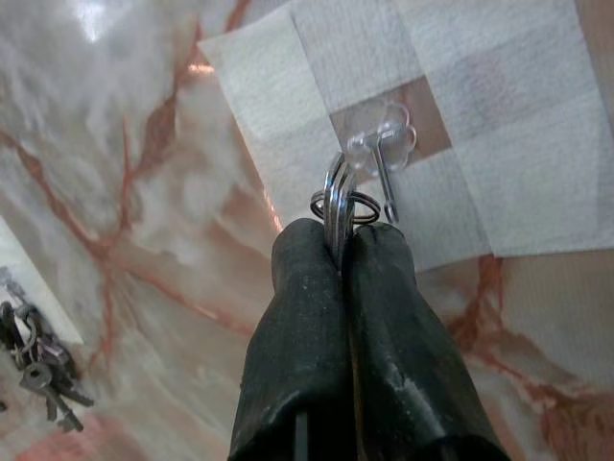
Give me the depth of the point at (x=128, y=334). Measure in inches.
Approx. 9.1 inches.

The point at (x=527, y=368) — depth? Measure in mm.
Approx. 127 millimetres.

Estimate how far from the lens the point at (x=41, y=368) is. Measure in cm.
Approx. 27.6 centimetres.

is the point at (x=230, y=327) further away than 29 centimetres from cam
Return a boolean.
False

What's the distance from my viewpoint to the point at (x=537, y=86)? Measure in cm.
Approx. 9.5 centimetres.

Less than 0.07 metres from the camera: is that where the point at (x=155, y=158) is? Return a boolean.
False

